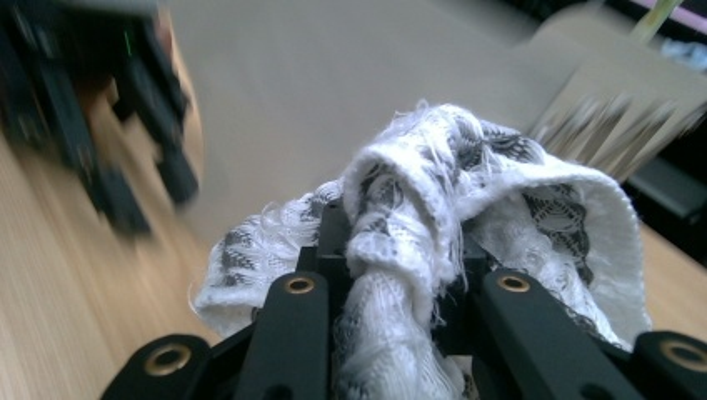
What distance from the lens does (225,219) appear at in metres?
0.232

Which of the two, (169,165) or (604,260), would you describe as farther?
(169,165)

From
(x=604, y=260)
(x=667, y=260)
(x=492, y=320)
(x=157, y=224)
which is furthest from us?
(x=667, y=260)

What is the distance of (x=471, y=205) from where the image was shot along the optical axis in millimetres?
86

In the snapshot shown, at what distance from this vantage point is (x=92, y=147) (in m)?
0.172

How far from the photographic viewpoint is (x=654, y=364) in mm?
54

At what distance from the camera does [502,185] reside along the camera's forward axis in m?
0.086

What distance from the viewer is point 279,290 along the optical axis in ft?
0.226

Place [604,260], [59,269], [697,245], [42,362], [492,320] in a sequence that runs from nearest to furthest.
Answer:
[492,320], [604,260], [42,362], [59,269], [697,245]

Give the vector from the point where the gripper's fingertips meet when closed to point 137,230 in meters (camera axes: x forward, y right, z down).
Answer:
(0.070, -0.118, 0.009)

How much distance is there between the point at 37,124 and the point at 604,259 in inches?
8.69

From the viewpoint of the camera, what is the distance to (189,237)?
0.702 ft

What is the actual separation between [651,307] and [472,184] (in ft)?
1.156

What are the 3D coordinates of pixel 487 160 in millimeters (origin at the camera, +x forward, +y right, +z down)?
(89, 33, -10)

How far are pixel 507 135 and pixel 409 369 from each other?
0.063m

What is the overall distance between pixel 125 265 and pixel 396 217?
17.4 cm

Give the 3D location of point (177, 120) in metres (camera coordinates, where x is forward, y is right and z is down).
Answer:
(0.209, -0.102, -0.046)

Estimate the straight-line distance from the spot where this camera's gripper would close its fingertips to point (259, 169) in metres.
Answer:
0.184

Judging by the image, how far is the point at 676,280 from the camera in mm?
374

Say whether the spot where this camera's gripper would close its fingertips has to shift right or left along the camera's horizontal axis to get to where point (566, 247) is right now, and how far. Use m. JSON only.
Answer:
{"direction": "right", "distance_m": 0.047}

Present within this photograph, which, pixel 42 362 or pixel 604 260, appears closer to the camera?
pixel 604 260

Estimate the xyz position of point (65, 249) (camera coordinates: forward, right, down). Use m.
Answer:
(0.184, -0.147, 0.025)

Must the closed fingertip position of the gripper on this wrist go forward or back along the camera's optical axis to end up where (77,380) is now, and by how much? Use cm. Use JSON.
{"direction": "forward", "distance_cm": 3.6}

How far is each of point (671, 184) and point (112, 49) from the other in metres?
2.032

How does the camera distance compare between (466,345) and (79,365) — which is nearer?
(466,345)

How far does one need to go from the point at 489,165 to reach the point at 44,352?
0.189m

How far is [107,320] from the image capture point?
0.168 m
